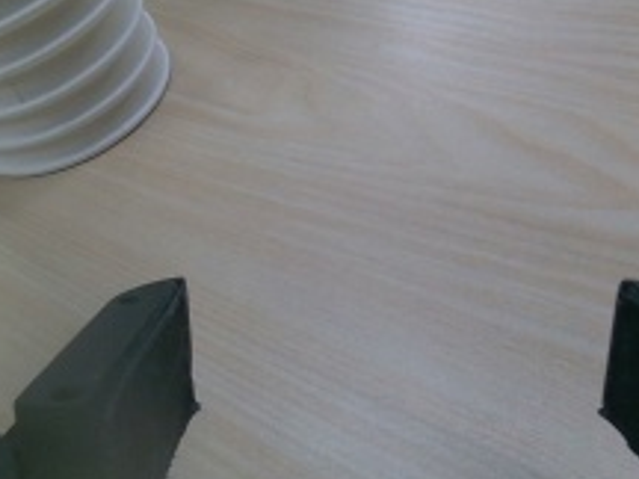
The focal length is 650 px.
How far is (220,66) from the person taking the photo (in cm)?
25.4

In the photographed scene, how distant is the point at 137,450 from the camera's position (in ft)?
0.255

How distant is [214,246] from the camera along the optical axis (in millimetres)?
193

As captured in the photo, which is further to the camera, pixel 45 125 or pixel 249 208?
pixel 45 125

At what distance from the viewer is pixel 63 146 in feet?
0.746

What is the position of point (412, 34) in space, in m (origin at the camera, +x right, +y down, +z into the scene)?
(0.034, -0.075, 0.240)

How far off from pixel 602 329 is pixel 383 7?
0.161m

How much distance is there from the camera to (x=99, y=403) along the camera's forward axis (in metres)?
0.068

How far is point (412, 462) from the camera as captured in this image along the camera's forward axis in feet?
0.453

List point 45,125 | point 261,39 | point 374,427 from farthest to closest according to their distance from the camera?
point 261,39
point 45,125
point 374,427

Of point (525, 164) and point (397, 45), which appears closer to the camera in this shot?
point (525, 164)

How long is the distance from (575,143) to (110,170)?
0.153 metres

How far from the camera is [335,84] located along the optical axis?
9.10 inches

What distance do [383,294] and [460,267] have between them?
0.071 ft

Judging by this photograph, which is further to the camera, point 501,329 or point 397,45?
point 397,45

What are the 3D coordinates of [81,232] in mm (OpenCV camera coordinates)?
(-77, -2, 210)

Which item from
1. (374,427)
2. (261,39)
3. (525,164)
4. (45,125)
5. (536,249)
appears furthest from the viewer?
(261,39)

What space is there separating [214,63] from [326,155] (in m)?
0.077

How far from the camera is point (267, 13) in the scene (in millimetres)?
271

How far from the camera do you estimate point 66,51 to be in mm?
210

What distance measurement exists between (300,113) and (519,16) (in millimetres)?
87

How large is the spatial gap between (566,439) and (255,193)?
0.381ft

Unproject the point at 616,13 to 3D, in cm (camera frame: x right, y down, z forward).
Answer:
(10.3, -7.8, 22.3)
